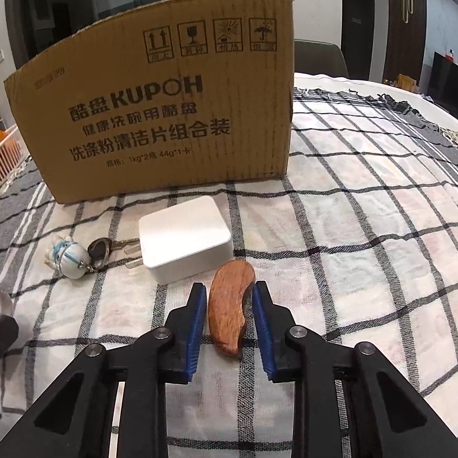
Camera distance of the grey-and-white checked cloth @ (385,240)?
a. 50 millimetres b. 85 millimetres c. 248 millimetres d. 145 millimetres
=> d.
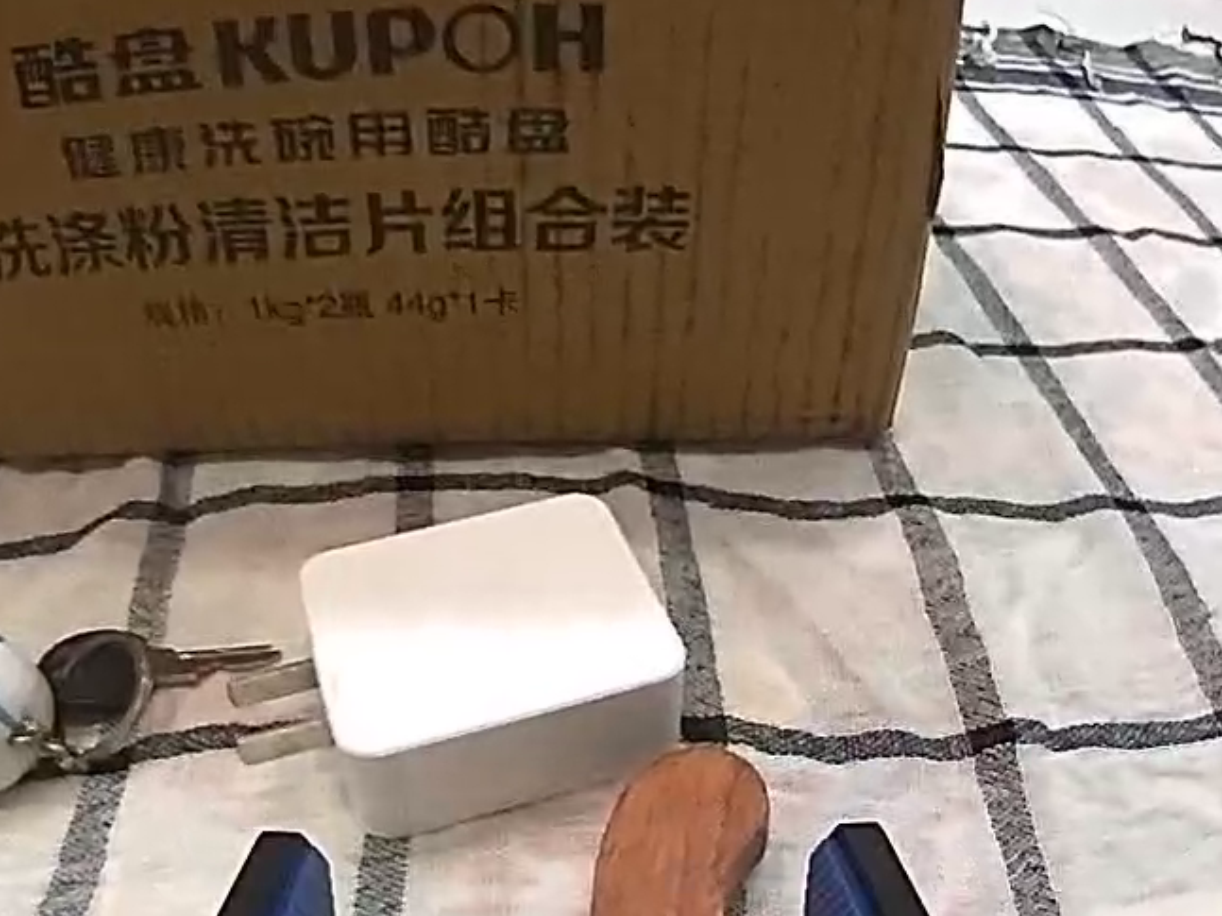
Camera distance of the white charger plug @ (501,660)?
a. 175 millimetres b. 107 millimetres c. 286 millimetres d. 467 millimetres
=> a.
